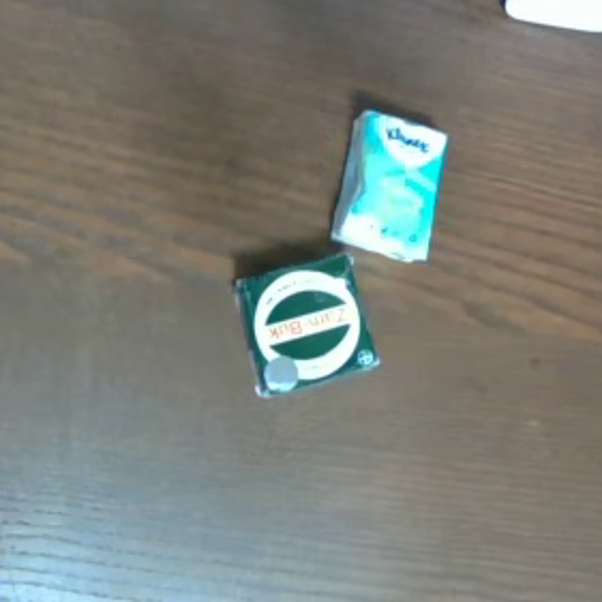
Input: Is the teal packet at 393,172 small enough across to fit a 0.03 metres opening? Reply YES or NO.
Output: NO
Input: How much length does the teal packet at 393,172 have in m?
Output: 0.076
